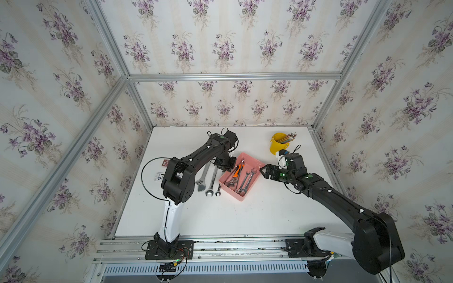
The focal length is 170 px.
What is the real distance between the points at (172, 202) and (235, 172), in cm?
46.7
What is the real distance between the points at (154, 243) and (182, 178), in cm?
33.4
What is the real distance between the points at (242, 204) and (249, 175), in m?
0.174
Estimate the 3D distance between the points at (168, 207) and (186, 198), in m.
0.081
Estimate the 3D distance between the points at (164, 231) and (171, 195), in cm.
15.8
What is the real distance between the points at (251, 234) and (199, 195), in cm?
32.2
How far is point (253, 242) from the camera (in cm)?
77.8
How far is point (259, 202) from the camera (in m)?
0.884
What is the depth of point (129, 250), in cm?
75.9
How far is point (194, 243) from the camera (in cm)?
77.3
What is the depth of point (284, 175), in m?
0.726
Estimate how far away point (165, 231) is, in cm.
61.4
